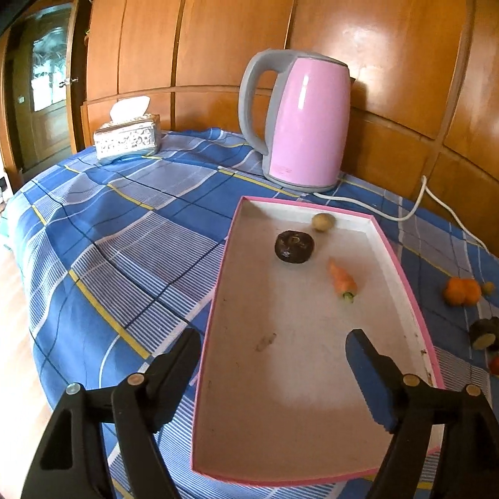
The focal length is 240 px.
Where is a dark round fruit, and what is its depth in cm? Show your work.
Location: (294, 247)
Edge pixels: (274, 244), (313, 249)
Span in the image = sqrt((313 - 274)^2 + (249 - 244)^2) = 39 px
True span ≈ 4.2 cm
Depth = focal length * true span / span in the image = 240 * 4.2 / 39 = 25.8 cm
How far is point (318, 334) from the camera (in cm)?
19.9
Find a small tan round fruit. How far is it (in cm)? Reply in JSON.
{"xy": [322, 222], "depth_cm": 29.3}
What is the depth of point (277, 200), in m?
0.305
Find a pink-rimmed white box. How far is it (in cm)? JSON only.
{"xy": [281, 415], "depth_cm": 14.6}
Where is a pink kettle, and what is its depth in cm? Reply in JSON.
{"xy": [307, 118], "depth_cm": 30.7}
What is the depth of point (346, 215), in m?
0.311
